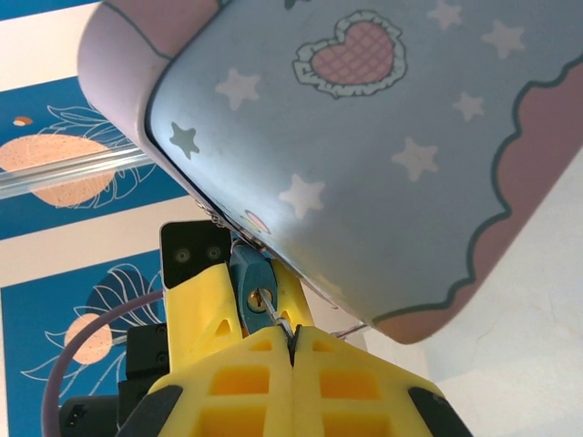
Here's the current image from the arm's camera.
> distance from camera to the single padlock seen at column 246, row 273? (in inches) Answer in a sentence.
The single padlock seen at column 246, row 273 has a depth from the camera of 4.4 inches.
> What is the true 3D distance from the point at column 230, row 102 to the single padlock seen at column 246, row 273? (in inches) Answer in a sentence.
The segment joining the point at column 230, row 102 and the single padlock seen at column 246, row 273 has a length of 2.4 inches.
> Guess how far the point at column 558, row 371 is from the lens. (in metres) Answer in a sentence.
The z-distance from the camera to the point at column 558, row 371 is 0.170 metres.
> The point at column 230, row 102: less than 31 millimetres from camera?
No.
